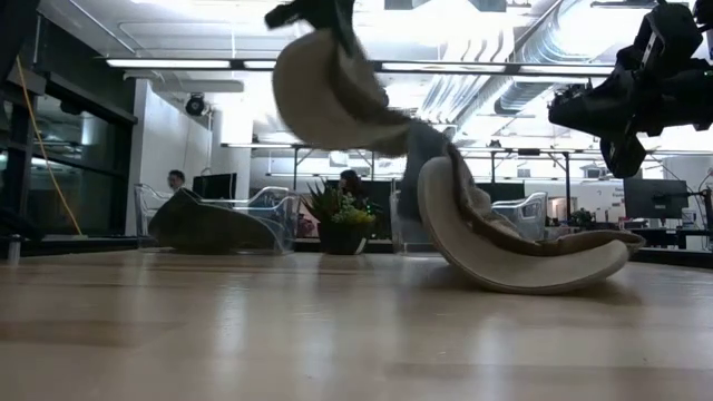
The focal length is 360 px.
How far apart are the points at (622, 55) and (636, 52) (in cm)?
1.9
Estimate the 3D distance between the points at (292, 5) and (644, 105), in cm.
42.4
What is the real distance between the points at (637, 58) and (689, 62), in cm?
4.5
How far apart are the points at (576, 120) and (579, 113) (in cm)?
1.8
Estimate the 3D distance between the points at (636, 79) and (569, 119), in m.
0.07
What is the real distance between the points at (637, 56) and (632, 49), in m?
0.01
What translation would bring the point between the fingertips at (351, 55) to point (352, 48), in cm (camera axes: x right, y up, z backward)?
0.2, 0.6, 0.7
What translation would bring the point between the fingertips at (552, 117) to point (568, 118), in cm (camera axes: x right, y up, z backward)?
1.1, -0.4, 1.4
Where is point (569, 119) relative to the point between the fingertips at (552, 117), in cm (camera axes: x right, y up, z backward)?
1.2, -0.6, 1.4
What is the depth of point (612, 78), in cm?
39.1
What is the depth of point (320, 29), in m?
0.46
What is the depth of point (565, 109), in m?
0.41
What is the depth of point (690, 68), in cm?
37.9
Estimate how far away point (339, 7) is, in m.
0.43
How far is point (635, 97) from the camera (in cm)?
35.6
